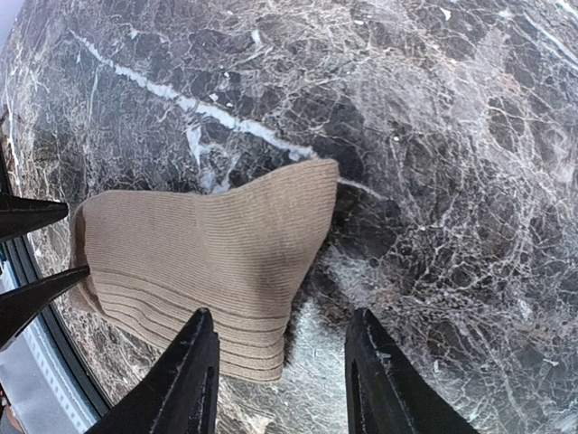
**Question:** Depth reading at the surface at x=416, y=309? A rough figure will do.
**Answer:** About 4 inches.

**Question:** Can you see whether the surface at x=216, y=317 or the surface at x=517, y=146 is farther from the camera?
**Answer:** The surface at x=216, y=317.

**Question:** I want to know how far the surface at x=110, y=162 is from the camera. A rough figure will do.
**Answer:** About 7 inches.

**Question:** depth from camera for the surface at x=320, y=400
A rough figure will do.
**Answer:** About 5 inches.

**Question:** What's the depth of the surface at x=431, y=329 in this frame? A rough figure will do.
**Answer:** About 4 inches.

